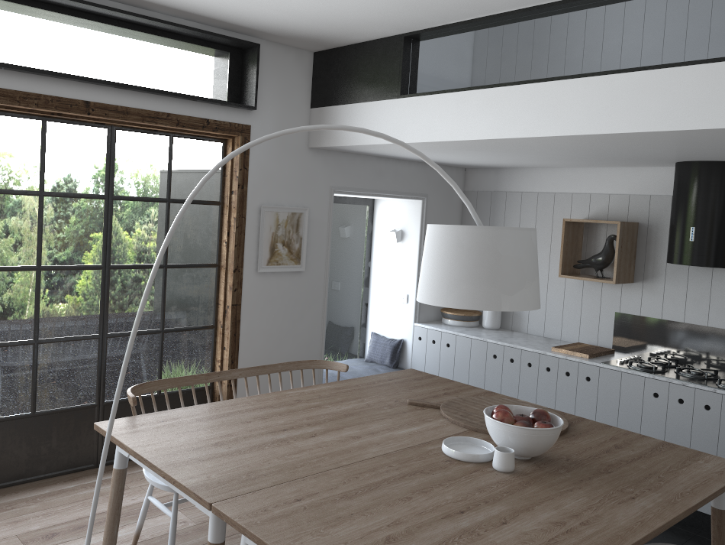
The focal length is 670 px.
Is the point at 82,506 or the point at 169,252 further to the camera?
the point at 169,252

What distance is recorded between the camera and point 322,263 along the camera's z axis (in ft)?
16.9

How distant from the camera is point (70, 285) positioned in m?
3.94

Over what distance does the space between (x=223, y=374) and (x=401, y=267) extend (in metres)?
2.78

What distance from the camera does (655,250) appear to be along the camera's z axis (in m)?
5.09

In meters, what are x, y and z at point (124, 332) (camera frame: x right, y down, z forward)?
(-1.52, 0.38, 4.23)

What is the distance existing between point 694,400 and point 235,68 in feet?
12.1

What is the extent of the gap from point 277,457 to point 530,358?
119 inches

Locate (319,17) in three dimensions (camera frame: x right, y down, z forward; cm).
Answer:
(-26, -152, 395)

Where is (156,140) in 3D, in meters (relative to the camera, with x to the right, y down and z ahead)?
(-1.33, -0.85, 4.22)

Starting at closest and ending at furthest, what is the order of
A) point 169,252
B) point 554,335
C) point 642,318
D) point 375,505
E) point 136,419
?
point 375,505 → point 136,419 → point 169,252 → point 642,318 → point 554,335

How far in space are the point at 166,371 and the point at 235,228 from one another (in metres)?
1.06

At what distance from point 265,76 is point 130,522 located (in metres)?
2.92

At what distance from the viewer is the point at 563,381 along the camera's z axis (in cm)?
501

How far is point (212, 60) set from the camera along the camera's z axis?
4422 mm

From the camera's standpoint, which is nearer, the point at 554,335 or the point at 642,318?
the point at 642,318

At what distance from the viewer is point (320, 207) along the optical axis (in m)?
5.08

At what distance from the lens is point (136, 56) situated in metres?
4.04

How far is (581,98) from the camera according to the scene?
3.43 m

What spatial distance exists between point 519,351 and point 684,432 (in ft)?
4.05

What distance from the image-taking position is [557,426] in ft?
9.37

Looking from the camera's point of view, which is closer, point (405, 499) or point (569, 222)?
point (405, 499)

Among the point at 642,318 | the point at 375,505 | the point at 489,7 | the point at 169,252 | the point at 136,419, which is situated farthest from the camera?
the point at 642,318
